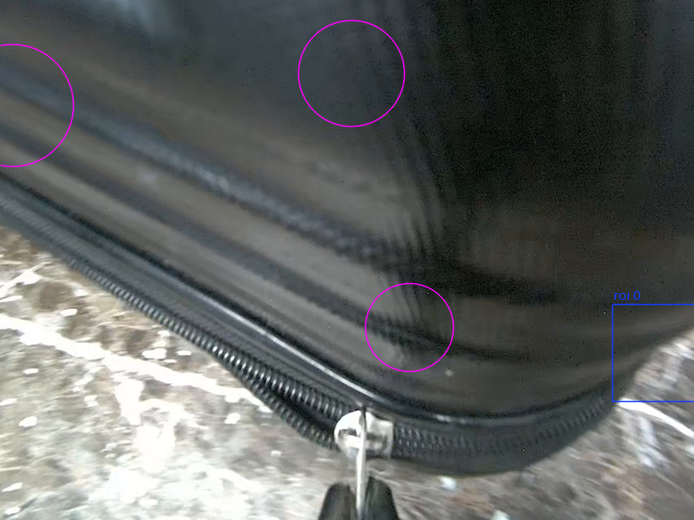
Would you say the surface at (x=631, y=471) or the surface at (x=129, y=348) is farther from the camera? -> surface at (x=129, y=348)
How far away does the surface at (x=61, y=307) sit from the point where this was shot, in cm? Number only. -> 23.1
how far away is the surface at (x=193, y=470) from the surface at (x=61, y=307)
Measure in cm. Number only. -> 11.6
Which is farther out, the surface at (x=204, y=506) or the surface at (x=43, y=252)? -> surface at (x=43, y=252)
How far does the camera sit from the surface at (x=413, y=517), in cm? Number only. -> 18.3
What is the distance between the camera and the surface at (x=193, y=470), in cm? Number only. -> 19.3
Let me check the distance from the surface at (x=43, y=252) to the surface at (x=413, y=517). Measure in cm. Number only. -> 24.4
